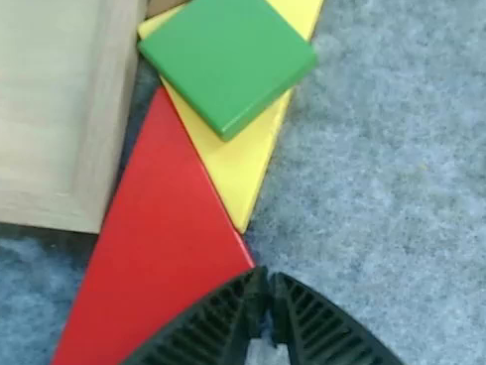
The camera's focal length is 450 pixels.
Can I get the width of the green square @ x=229, y=53? I need it in cm. Roughly is fine. Number only. 3
